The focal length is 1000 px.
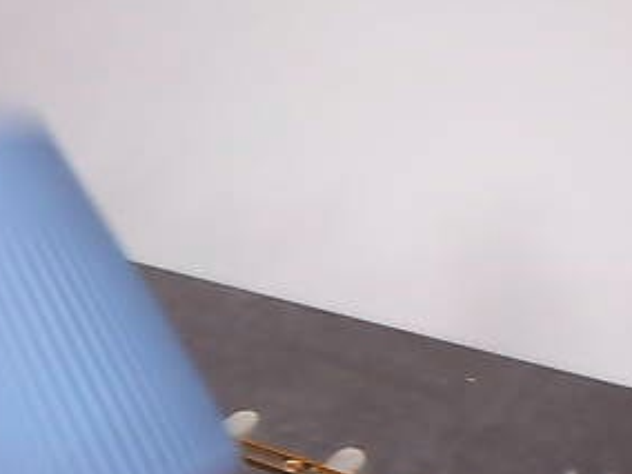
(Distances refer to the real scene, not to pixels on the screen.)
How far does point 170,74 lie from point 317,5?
0.188m

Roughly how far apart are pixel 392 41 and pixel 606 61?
19.4 centimetres

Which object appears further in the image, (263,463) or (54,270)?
(263,463)

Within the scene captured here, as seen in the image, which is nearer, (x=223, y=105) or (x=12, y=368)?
(x=12, y=368)

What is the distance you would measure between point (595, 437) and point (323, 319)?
12.70 inches

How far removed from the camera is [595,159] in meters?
0.852

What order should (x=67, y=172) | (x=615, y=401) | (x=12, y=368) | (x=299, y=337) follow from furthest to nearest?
(x=299, y=337), (x=615, y=401), (x=67, y=172), (x=12, y=368)

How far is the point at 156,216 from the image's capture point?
1.128 m

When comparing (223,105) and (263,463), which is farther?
(223,105)

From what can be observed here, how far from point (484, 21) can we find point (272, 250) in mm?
346

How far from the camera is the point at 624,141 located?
833mm

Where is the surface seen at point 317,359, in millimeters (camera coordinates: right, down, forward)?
(1, 119, 977)

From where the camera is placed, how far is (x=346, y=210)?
1005 mm

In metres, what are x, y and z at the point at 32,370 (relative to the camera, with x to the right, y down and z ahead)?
(-0.066, 0.032, 0.246)

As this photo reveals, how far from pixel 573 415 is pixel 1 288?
70.9 centimetres

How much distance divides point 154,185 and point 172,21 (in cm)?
18.5

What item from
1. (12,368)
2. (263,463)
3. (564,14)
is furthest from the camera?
(564,14)

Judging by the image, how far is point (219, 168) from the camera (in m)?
1.059

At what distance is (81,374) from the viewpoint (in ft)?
0.812

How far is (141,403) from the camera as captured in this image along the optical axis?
9.74 inches

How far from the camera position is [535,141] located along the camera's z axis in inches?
34.44

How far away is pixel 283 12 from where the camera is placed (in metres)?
0.949

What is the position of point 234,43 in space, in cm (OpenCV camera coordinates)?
(-7.5, -18.3, 98.8)
